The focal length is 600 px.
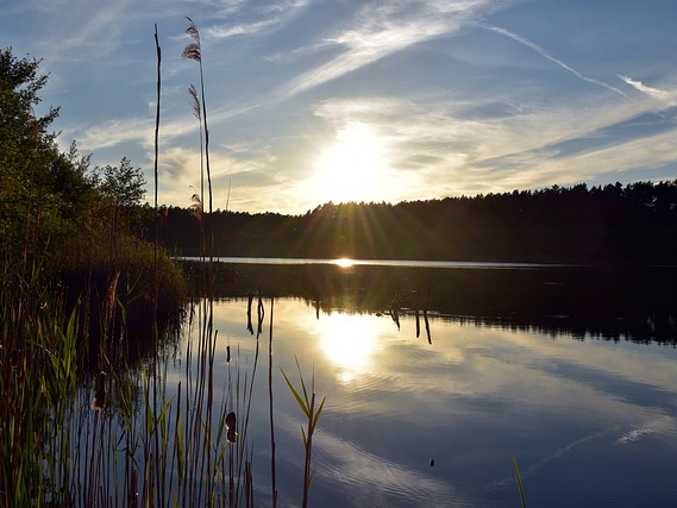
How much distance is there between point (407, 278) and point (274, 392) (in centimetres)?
3485

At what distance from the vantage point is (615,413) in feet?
32.8

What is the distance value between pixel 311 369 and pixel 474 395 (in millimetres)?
3765

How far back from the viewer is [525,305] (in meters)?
27.5

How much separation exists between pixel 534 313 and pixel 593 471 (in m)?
17.6

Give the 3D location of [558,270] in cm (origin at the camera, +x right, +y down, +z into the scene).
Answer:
(2381, 181, 6496)

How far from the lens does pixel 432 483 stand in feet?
22.9

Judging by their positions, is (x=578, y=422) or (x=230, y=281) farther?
(x=230, y=281)

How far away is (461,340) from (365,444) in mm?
9722

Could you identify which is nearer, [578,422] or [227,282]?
[578,422]

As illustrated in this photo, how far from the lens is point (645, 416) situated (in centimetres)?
985

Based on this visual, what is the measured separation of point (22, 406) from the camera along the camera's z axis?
11.4 feet

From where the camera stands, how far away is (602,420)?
960cm

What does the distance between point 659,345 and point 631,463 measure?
35.7 ft

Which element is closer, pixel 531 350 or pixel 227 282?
pixel 531 350

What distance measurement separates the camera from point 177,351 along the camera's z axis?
1426cm

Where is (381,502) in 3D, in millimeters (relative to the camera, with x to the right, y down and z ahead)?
(455, 2643, 6395)

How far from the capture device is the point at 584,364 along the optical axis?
46.8 feet

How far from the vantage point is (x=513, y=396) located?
11.1 meters

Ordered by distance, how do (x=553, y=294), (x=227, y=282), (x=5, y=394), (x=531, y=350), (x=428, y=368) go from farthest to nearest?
(x=227, y=282)
(x=553, y=294)
(x=531, y=350)
(x=428, y=368)
(x=5, y=394)

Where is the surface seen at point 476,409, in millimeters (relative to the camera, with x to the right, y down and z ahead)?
(2342, 2646, 10202)

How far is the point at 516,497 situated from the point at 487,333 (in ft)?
41.1

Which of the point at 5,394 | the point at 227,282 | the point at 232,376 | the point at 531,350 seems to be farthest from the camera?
the point at 227,282
